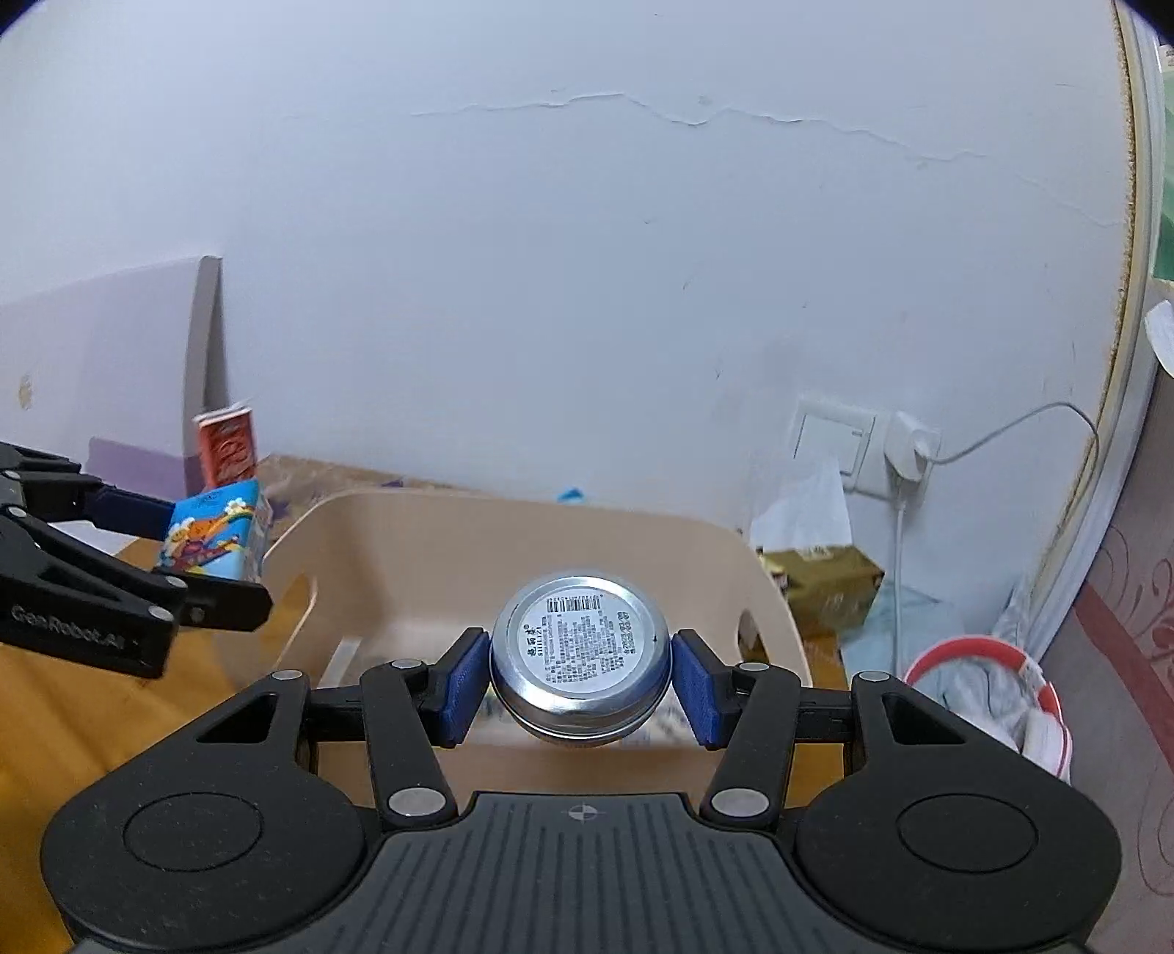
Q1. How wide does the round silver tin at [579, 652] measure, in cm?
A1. 4.3

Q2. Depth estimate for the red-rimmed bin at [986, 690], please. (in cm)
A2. 42.8

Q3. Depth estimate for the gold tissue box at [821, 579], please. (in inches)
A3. 16.5

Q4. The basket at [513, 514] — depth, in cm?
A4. 37.6

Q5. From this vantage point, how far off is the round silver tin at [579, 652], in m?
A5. 0.126

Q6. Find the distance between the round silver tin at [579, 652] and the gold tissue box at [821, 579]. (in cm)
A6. 35.5

